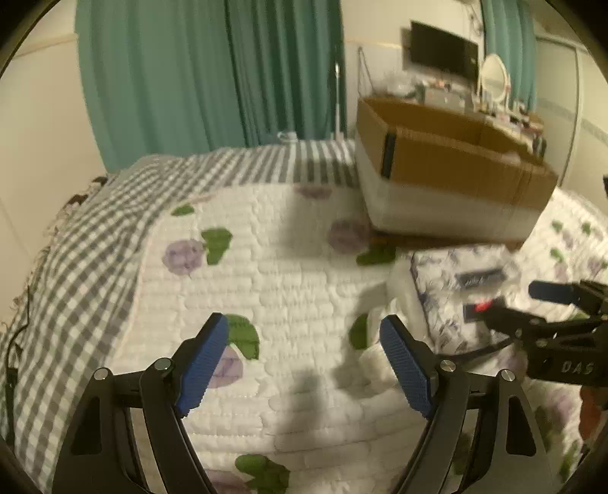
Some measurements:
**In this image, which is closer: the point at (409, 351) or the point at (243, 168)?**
The point at (409, 351) is nearer.

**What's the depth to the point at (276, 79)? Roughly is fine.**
It's 57 inches away.

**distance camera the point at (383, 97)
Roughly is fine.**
I'd say 53 inches.

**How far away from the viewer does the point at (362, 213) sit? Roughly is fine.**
It's 9 inches away.

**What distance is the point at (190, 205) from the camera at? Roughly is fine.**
Its depth is about 8 inches.

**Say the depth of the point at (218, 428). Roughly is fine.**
Somewhere near 4 inches.

